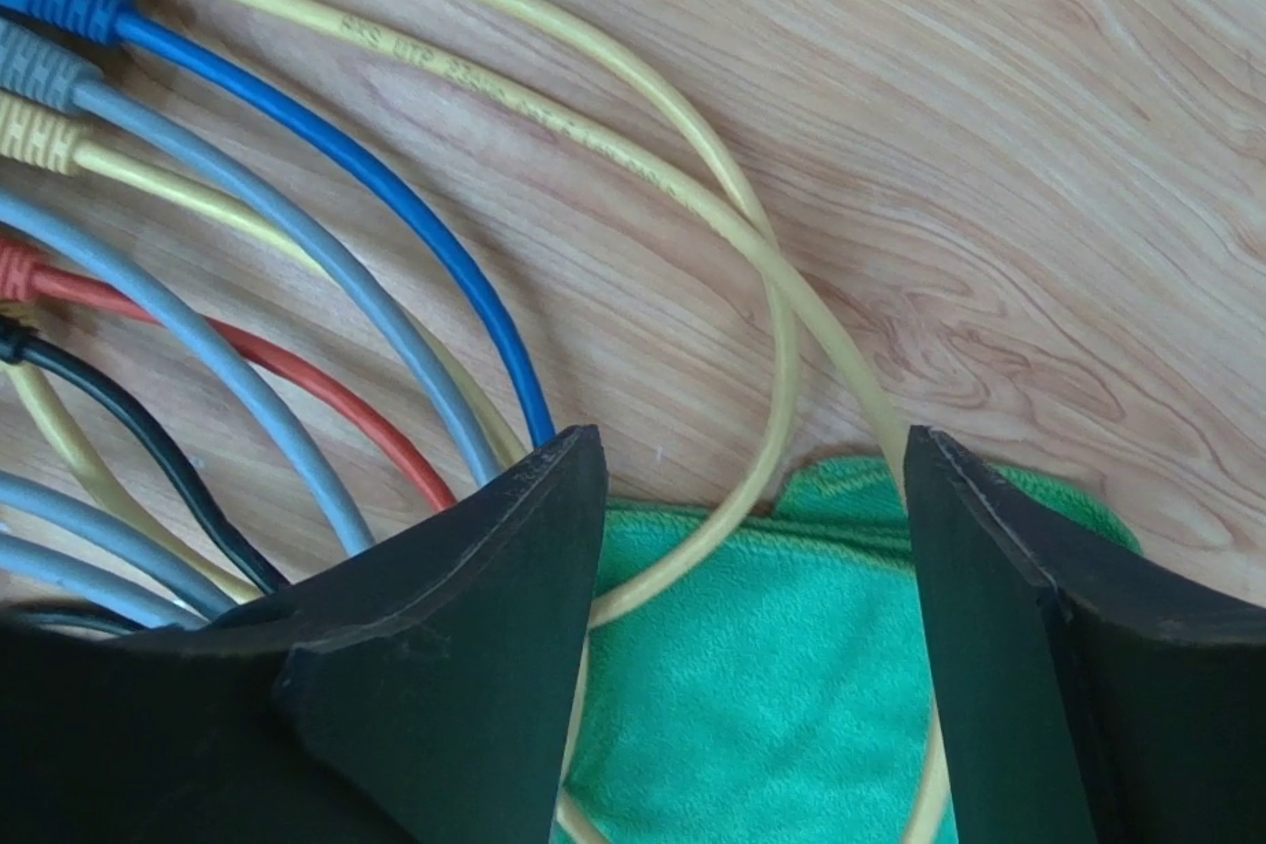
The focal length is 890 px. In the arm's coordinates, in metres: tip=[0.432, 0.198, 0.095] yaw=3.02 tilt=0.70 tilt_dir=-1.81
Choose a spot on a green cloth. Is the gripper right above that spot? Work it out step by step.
Green cloth: pixel (750, 743)
Spot straight below the gripper: (726, 360)
Gap right in the picture ≈ 0.004 m
Gap up in the picture ≈ -0.100 m
Picture right, in the arm's axes = (cos(yaw), sin(yaw)) = (cos(3.02), sin(3.02)) = (-0.993, 0.121)
Picture up, in the arm's axes = (-sin(yaw), cos(yaw)) = (-0.121, -0.993)
Move = gap right × picture right + gap up × picture up = 0.004 × (-0.993, 0.121) + (-0.100) × (-0.121, -0.993) = (0.008, 0.100) m
New position = tip + move = (0.432, 0.198) + (0.008, 0.100) = (0.440, 0.298) m
Length of the move = √(0.008² + 0.100²) = 0.100 m
Lined up (within 0.02 m)? 0.100 ≥ 0.02, so no
